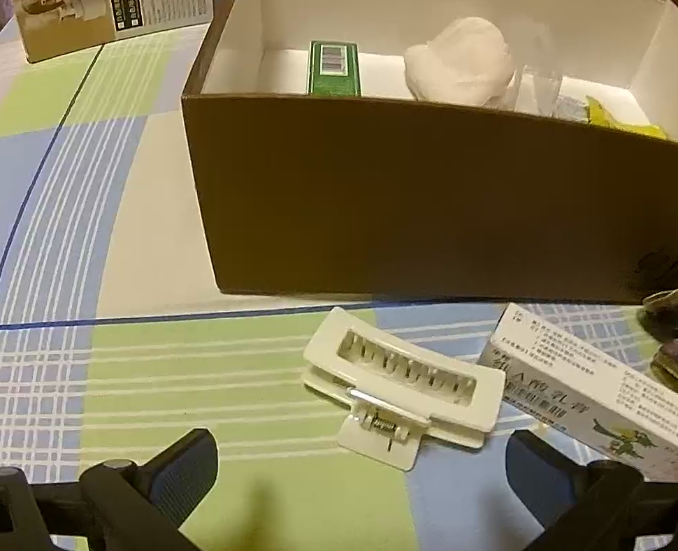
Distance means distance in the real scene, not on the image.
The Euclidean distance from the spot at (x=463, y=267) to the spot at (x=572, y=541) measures 19 cm.
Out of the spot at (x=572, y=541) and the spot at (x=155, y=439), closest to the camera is the spot at (x=572, y=541).
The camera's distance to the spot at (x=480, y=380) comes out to 21 cm.
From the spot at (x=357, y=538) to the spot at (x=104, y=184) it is 26 cm.
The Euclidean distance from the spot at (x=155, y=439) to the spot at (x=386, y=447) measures 10 cm.
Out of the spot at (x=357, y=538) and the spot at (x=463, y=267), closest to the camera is the spot at (x=357, y=538).
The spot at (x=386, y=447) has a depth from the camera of 22 cm.
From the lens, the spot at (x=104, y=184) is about 31 cm away.
